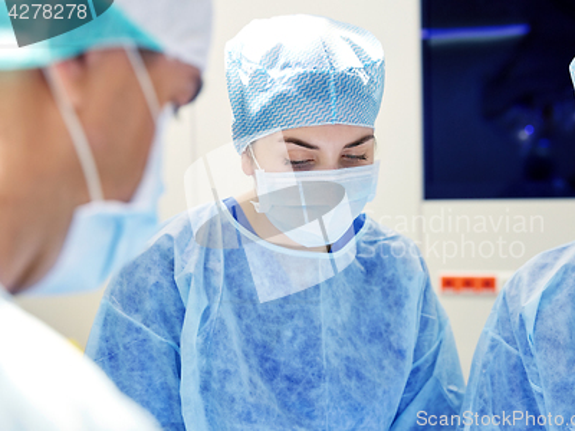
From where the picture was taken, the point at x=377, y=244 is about 0.91 metres away.
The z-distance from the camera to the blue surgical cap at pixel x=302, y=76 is 0.80 metres.
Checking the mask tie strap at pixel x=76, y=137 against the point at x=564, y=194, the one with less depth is the mask tie strap at pixel x=76, y=137.
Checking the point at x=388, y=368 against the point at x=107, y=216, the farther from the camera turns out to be the point at x=388, y=368.
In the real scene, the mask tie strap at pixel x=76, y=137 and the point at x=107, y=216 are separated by 0.07 metres, point to point.
